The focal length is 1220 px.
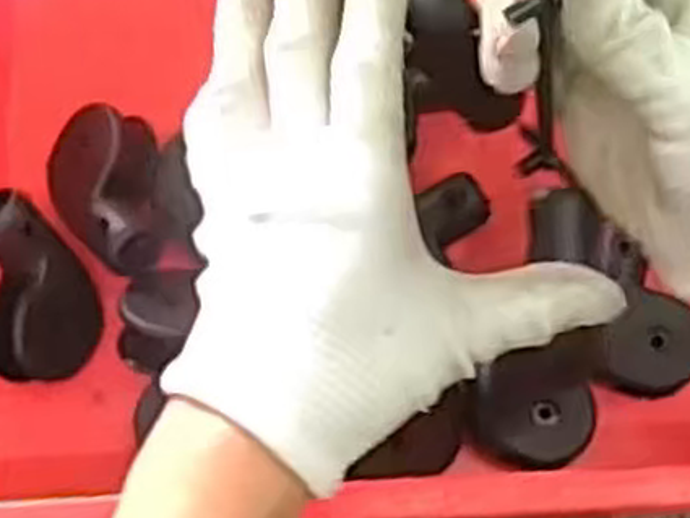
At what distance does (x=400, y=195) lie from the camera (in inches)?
13.77

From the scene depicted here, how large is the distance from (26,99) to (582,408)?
0.881 feet

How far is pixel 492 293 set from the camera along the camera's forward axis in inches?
14.02

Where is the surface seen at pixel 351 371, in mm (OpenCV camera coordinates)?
(2, 31, 340)

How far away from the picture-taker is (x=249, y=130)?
0.365m

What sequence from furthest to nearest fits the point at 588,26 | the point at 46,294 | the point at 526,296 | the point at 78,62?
the point at 78,62
the point at 46,294
the point at 526,296
the point at 588,26

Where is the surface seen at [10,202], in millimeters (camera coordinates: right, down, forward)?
(-123, -21, 455)

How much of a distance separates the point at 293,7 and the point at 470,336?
0.363 feet

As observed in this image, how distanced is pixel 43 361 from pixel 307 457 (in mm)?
157

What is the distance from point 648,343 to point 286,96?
0.618 feet

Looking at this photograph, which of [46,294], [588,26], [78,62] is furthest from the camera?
[78,62]

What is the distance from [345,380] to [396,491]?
94 mm

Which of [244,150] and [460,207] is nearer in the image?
[244,150]

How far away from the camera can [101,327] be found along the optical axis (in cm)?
48.5

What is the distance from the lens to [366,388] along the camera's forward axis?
0.343 meters

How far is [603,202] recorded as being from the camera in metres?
0.371

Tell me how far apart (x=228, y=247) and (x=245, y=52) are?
0.202 ft

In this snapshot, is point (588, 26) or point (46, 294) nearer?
point (588, 26)

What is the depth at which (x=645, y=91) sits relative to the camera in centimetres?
32.1

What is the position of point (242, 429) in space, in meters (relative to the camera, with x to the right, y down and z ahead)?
(-0.028, 0.046, 0.335)

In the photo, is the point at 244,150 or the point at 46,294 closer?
the point at 244,150

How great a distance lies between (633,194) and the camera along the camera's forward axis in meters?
0.357

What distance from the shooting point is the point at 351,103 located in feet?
1.136
